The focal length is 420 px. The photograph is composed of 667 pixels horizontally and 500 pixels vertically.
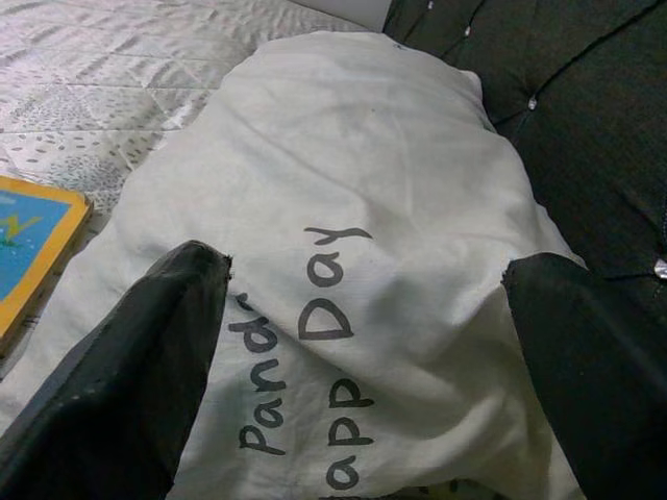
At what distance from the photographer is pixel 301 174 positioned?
229mm

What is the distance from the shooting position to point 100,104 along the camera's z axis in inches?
19.78

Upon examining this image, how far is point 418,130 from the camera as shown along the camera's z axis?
0.29 metres

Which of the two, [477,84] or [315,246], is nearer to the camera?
[315,246]

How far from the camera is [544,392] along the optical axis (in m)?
0.09

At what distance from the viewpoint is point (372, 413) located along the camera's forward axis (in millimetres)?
191

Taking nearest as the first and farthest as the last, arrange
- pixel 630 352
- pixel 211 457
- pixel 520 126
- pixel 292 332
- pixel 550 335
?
pixel 630 352, pixel 550 335, pixel 292 332, pixel 211 457, pixel 520 126

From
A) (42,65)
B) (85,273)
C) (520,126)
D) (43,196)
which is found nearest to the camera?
(85,273)

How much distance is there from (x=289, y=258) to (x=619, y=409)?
0.457 ft

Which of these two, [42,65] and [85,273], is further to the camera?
[42,65]

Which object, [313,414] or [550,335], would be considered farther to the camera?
[313,414]

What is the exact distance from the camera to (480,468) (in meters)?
0.21

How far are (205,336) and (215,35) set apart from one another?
2.842 ft

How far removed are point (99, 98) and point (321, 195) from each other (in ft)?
1.42

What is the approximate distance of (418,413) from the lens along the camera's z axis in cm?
19.0

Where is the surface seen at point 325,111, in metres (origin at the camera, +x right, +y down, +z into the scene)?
(-0.005, -0.090, 0.284)

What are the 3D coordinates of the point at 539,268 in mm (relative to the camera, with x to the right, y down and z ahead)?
(43, 4, 90)

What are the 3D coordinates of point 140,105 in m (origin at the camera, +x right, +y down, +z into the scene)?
(-0.242, -0.177, 0.532)

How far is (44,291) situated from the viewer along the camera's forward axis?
0.30m

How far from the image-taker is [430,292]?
168 mm

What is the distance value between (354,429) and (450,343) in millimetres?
61

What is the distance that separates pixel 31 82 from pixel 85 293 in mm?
404

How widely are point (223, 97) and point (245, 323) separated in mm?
208
